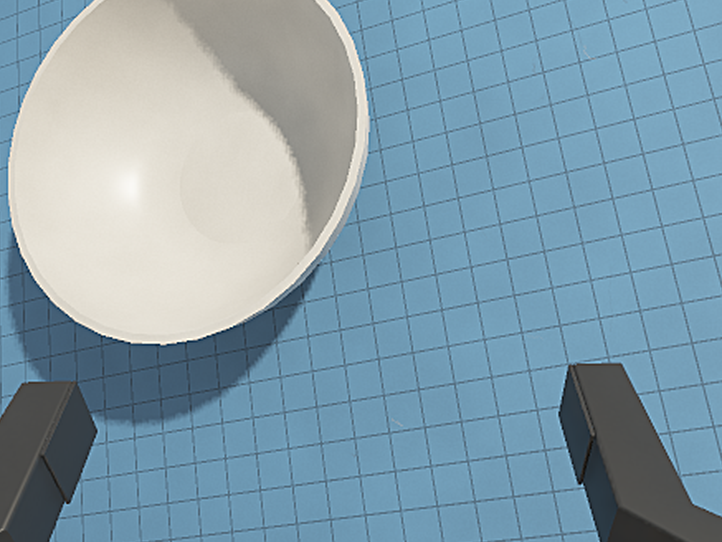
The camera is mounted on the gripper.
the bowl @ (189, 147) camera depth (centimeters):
29
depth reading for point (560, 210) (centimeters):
24
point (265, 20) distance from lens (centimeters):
26
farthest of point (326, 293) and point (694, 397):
point (326, 293)
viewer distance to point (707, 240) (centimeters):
22
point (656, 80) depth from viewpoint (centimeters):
23
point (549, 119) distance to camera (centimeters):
25
